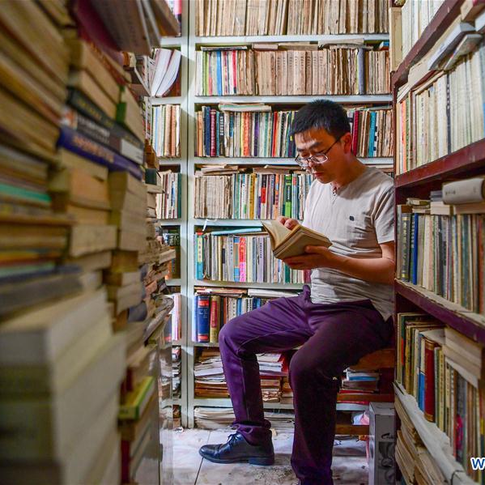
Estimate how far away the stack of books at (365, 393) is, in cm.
180.0
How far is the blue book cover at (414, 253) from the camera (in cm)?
139.9
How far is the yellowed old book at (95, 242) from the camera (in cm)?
66.2
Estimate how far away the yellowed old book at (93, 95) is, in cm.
68.3
